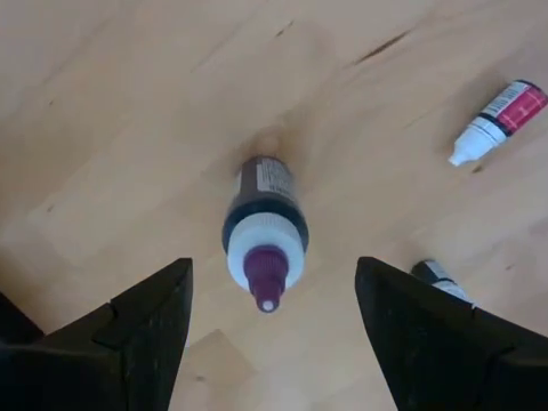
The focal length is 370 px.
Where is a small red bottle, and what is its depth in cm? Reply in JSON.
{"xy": [500, 118], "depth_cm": 18.6}
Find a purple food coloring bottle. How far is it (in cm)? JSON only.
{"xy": [263, 230], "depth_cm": 13.5}
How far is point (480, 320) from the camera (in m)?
0.068
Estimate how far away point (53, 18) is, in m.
0.194
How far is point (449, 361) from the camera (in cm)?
6.7
